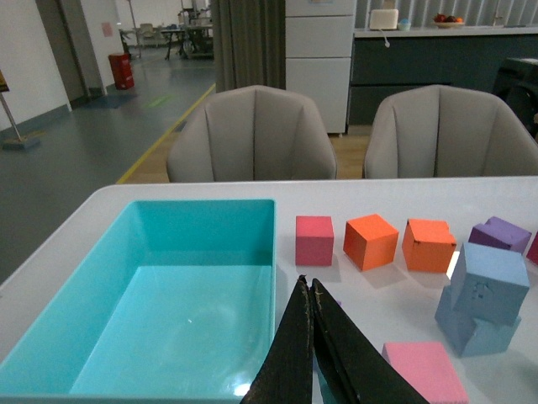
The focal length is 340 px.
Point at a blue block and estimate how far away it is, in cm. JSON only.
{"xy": [490, 278], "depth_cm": 34.3}
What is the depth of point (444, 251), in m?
0.495
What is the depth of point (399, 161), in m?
0.983
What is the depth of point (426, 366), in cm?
31.9
